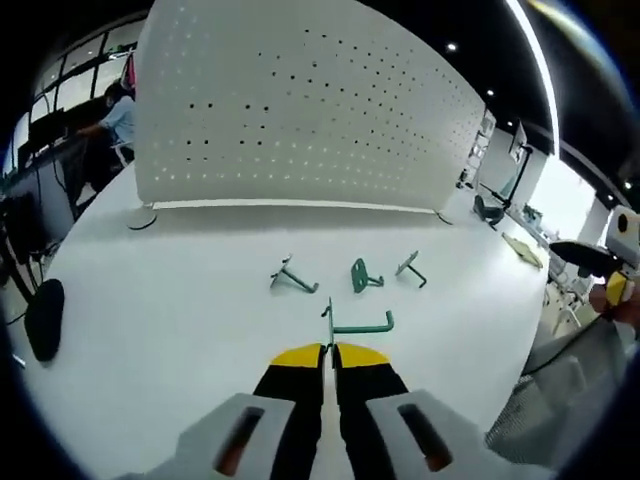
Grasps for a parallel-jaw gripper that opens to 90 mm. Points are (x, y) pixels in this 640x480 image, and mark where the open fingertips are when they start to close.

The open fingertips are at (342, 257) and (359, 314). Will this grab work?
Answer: No

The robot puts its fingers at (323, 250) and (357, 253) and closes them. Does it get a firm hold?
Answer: No

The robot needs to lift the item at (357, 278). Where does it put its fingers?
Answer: [[349, 255], [366, 309]]

